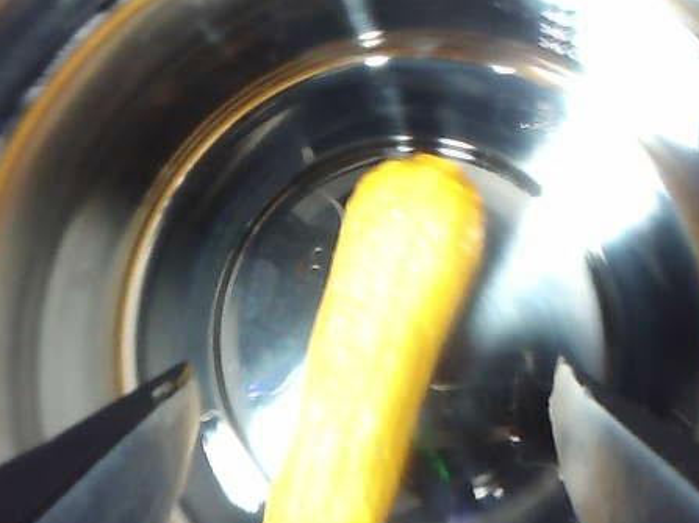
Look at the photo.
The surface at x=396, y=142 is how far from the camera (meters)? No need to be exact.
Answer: 0.24m.
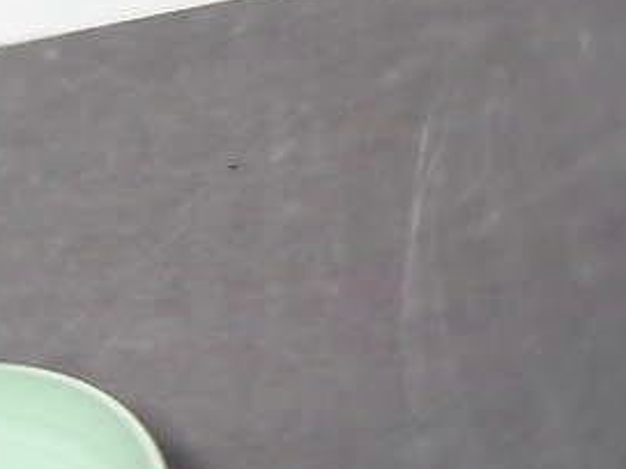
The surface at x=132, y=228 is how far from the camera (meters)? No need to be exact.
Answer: 0.48m.
